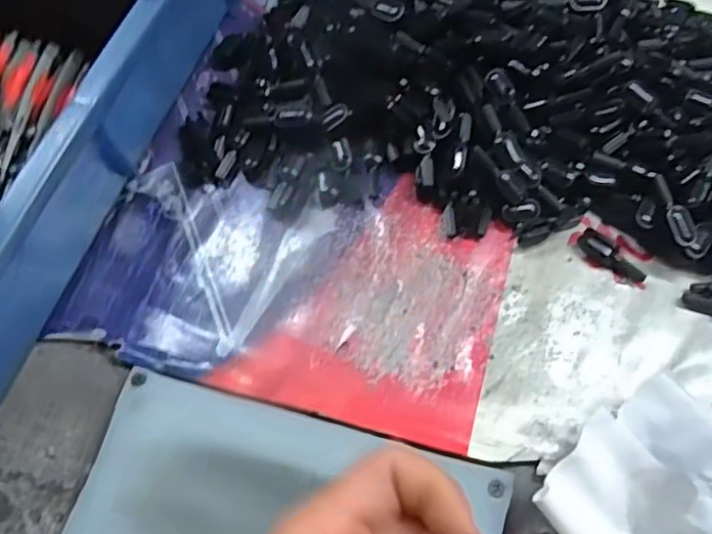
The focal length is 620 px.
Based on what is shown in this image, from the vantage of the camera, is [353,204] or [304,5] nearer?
[353,204]

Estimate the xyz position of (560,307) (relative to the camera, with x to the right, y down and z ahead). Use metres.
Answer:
(0.116, 0.023, 0.342)

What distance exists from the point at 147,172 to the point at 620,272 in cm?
28.9

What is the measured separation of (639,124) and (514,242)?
0.10m

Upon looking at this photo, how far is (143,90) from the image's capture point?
1.207ft

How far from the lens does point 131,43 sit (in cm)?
33.4

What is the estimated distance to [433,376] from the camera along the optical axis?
0.33 m

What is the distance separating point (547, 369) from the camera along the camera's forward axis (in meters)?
0.33

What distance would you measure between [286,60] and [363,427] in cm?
23.1

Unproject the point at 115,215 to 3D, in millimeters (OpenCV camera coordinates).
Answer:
(-140, -31, 385)

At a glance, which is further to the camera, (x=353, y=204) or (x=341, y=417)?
(x=353, y=204)

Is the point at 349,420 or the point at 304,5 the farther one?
the point at 304,5

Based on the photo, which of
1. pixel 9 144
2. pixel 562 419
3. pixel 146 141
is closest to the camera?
pixel 562 419

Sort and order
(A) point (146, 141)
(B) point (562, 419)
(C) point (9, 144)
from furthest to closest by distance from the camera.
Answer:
1. (A) point (146, 141)
2. (C) point (9, 144)
3. (B) point (562, 419)

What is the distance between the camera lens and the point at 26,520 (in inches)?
12.60

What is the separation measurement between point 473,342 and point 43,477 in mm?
224

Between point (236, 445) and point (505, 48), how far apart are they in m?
0.27

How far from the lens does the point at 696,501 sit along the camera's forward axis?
289 mm

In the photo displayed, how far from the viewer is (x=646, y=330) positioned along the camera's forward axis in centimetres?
33.2

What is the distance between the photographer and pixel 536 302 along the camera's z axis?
0.34m

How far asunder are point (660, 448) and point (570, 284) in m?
0.10

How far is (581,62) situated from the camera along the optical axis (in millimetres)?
347

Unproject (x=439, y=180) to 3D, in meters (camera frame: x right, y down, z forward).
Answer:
(0.050, -0.051, 0.364)
